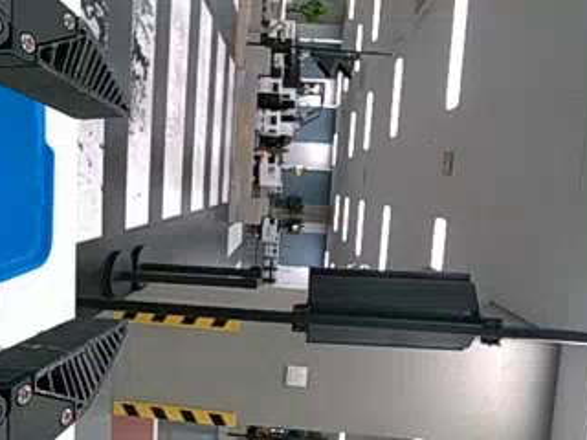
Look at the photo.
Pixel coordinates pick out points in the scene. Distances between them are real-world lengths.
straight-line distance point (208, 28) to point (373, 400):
3.93 meters
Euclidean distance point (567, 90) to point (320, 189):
8.93 meters
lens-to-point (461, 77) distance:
4.14 meters
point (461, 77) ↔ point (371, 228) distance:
3.56 meters
